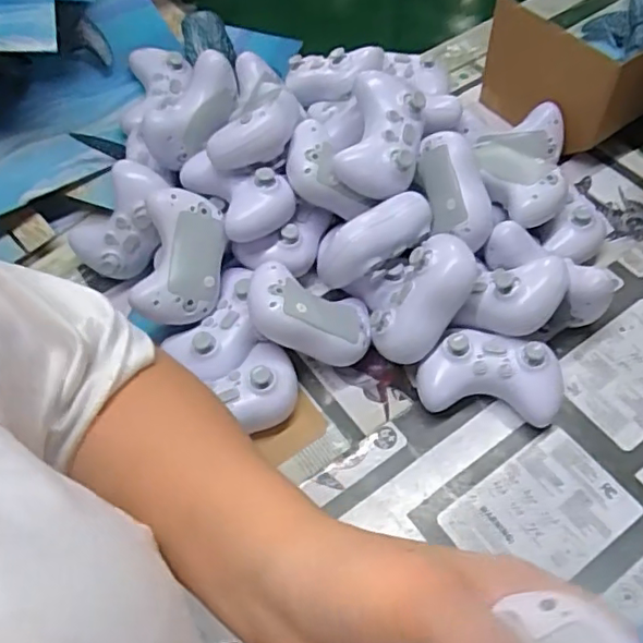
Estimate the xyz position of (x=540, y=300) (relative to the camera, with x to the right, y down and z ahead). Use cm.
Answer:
(17.4, -1.7, 50.9)

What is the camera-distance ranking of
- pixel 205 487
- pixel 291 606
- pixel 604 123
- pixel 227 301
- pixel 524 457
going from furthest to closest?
pixel 604 123
pixel 227 301
pixel 524 457
pixel 205 487
pixel 291 606

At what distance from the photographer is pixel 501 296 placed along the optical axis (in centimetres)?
50.7

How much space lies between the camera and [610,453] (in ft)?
1.655

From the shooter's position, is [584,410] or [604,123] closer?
[584,410]

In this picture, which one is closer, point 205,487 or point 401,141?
point 205,487

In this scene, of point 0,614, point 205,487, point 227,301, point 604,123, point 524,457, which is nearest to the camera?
point 0,614

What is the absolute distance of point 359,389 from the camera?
54.9 centimetres

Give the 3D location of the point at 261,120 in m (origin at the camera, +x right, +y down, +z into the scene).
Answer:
(-0.050, -0.168, 0.533)

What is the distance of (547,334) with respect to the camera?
565 millimetres

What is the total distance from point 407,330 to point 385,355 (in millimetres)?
33

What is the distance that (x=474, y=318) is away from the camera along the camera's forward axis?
531 mm

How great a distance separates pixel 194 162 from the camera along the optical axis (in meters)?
0.593

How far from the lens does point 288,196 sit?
1.881ft

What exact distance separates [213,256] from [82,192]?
0.734 ft

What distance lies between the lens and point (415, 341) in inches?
20.33

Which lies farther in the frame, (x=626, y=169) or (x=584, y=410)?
(x=626, y=169)

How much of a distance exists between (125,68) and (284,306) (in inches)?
15.44

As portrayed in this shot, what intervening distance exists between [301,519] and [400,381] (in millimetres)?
333

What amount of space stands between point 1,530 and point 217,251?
0.379 meters

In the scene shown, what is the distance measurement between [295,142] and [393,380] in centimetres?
22.3

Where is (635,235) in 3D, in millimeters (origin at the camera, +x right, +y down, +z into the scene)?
(309, -84, 627)

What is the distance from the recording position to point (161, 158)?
23.27 inches
